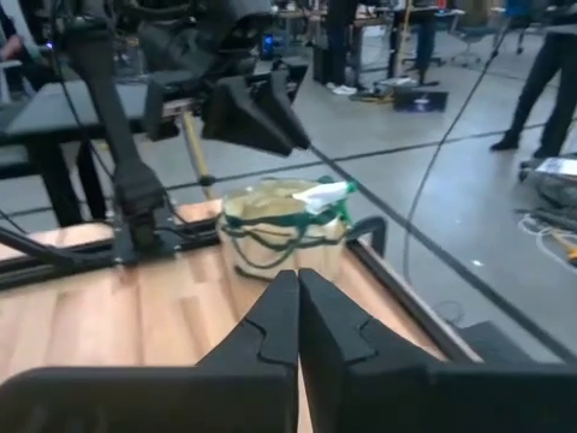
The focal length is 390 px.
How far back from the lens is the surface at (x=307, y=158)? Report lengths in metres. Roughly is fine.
3.35 metres
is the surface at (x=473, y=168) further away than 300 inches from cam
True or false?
false
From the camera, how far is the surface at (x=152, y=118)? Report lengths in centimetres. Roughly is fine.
30 centimetres
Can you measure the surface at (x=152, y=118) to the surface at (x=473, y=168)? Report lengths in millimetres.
3205 millimetres
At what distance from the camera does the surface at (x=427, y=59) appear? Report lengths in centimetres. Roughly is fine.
485 centimetres
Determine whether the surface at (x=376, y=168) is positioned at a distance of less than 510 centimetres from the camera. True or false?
true
